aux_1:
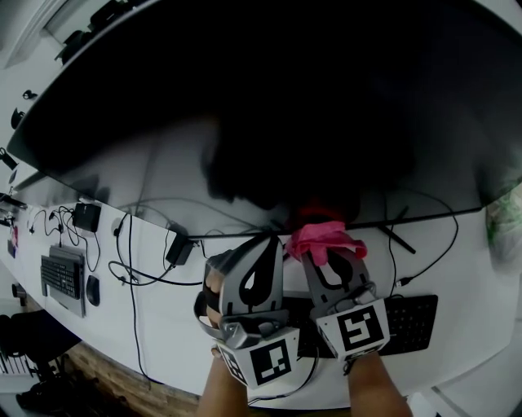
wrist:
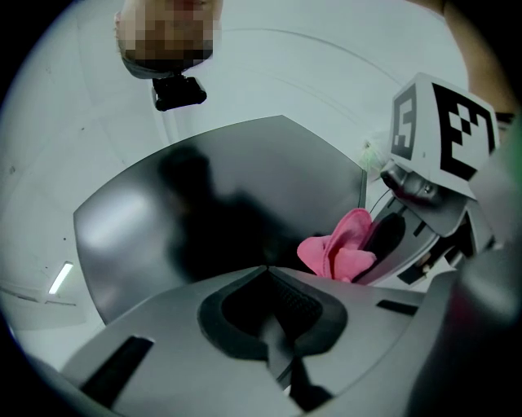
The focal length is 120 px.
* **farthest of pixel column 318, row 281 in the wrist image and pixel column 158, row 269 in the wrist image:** pixel column 158, row 269 in the wrist image
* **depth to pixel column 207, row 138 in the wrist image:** 21.5 cm
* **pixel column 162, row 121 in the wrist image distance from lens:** 106.7 cm
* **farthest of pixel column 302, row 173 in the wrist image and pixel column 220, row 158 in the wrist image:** pixel column 302, row 173 in the wrist image
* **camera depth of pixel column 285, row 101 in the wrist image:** 63.3 cm
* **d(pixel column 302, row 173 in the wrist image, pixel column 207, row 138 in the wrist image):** 20.3 cm
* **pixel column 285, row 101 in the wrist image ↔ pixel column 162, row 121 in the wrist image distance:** 148.5 cm
